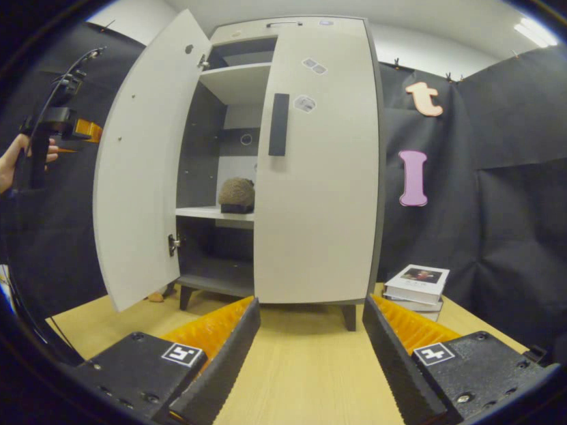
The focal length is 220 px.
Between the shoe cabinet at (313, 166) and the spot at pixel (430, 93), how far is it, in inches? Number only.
42.2
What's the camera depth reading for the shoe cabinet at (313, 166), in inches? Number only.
16.6
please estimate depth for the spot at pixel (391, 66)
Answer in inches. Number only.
35.8
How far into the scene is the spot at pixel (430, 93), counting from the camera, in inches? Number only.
32.7
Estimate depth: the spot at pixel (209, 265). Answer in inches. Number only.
23.8
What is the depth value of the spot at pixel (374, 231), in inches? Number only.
17.4
